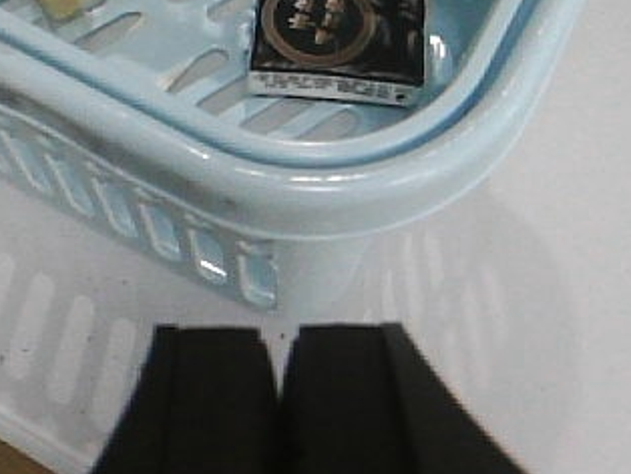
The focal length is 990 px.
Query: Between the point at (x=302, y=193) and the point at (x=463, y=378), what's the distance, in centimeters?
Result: Approximately 19.8 cm
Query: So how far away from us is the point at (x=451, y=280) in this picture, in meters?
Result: Approximately 0.407 m
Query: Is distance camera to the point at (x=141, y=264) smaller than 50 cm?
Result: Yes
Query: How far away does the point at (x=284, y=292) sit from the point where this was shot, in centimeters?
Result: Approximately 35.0 cm
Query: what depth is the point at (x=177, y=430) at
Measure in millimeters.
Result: Approximately 94 mm
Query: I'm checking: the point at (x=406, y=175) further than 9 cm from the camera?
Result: Yes
